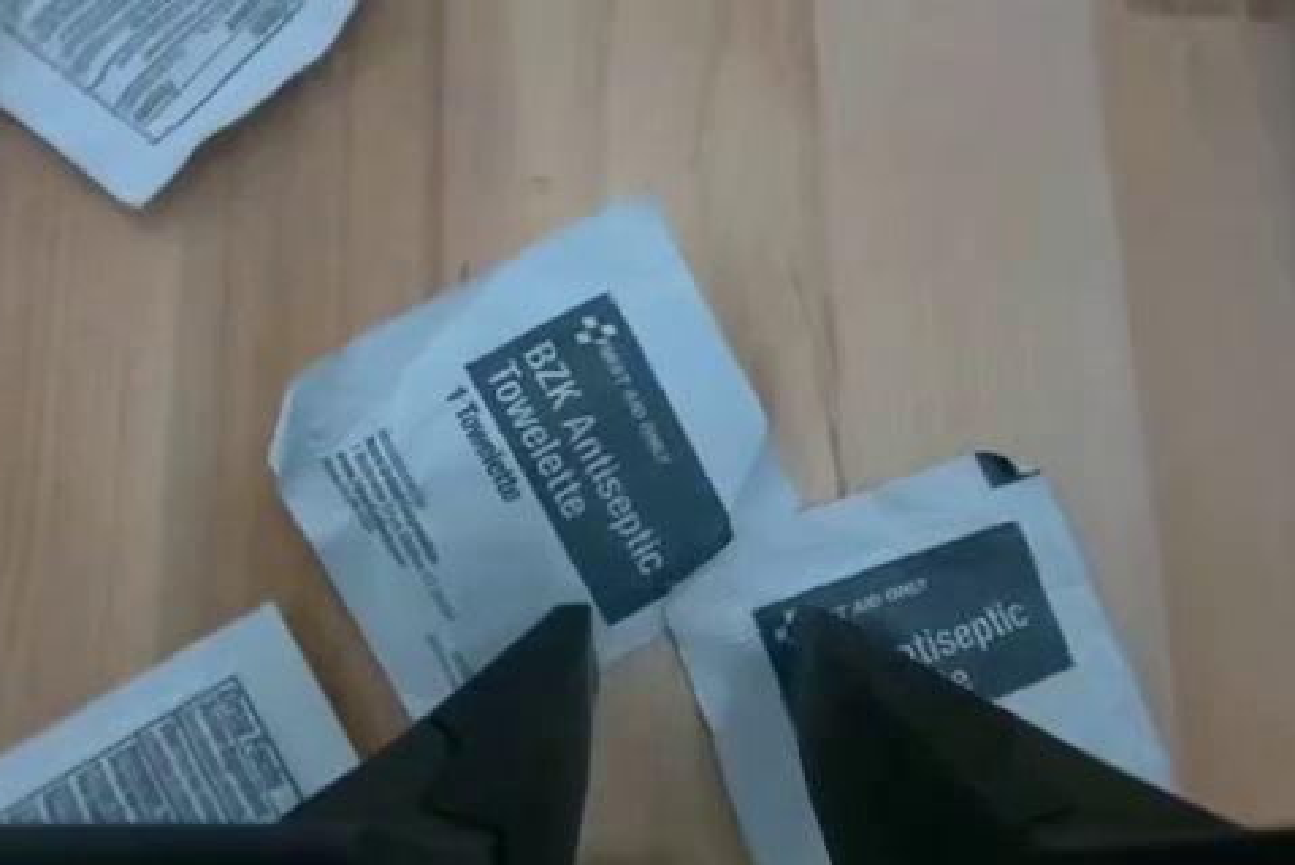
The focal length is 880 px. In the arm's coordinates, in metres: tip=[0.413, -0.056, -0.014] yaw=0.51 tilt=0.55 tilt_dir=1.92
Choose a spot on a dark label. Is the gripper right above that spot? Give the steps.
Dark label: at (586, 418)
Spot straight below the gripper: (692, 641)
Offset right in the picture ≈ -0.014 m
Offset up in the picture ≈ 0.026 m
Picture right, in the arm's axes = (cos(yaw), sin(yaw)) = (cos(0.51), sin(0.51)) = (0.873, 0.488)
Picture up, in the arm's axes = (-sin(yaw), cos(yaw)) = (-0.488, 0.873)
Move = offset right × picture right + offset up × picture up = -0.014 × (0.873, 0.488) + 0.026 × (-0.488, 0.873) = (-0.025, 0.016) m
Goal = tip + move = (0.413, -0.056) + (-0.025, 0.016) = (0.388, -0.040) m
Length of the move = √((-0.025)² + 0.016²) = 0.030 m
Lined up (within 0.02 m)? 0.030 ≥ 0.02, so no
